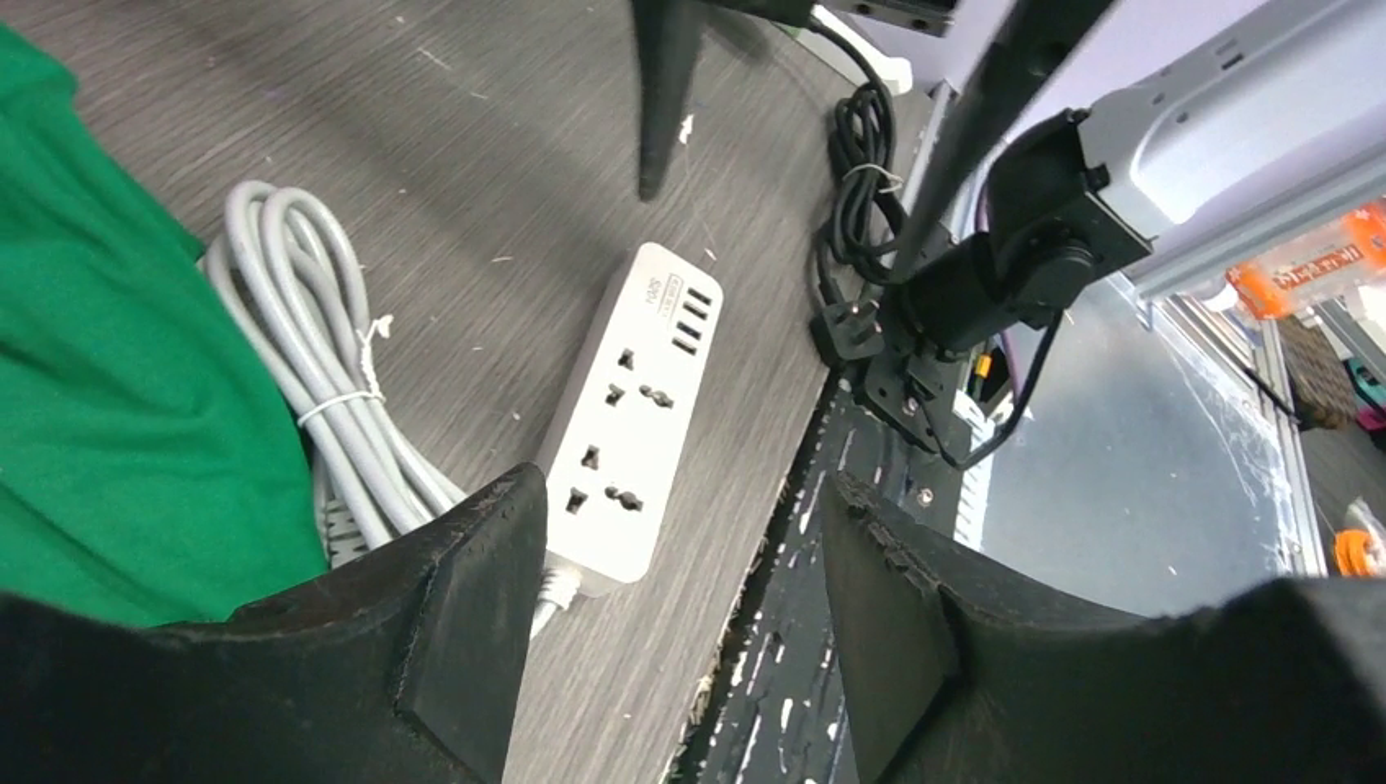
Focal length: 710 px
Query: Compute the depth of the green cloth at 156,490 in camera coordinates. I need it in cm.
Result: 19.6 cm
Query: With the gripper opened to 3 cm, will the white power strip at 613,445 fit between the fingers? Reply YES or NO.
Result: NO
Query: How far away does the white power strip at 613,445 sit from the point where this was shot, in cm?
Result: 28.0 cm
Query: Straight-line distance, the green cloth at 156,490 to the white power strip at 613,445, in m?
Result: 0.146 m
